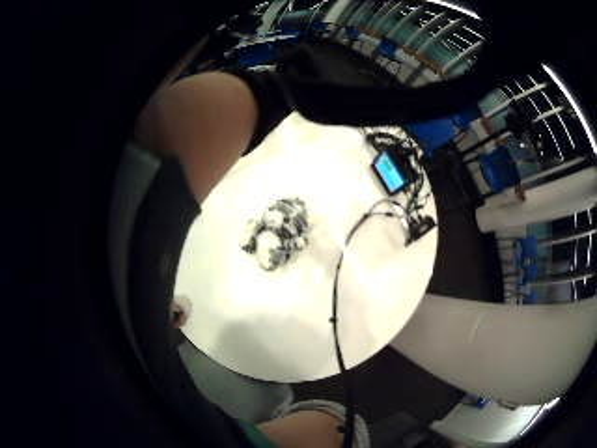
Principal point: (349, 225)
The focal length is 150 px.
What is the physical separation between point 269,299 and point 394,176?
0.451 metres

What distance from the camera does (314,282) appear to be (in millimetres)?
336

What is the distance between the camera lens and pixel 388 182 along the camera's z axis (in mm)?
431

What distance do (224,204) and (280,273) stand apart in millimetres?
224

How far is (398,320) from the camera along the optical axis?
37.1cm

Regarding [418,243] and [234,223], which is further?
[418,243]

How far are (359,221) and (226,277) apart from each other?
0.367 metres

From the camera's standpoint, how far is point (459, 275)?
1.684 metres

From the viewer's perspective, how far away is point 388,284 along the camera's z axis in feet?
1.302

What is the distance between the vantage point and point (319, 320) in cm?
31.9

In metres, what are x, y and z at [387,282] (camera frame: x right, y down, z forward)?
(0.102, 0.157, 0.396)

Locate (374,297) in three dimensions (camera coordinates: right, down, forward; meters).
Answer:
(0.063, 0.190, 0.373)

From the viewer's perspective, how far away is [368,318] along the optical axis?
353mm

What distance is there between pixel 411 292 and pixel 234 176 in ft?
1.988

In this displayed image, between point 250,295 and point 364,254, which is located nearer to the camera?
point 250,295

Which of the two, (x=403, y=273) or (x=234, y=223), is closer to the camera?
(x=234, y=223)

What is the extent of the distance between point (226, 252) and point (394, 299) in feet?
1.470

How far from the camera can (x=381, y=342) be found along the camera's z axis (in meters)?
0.339

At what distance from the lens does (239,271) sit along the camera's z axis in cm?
27.5

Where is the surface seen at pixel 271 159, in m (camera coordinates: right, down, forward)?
(-0.224, -0.189, 0.373)

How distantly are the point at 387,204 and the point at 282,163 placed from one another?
0.334m
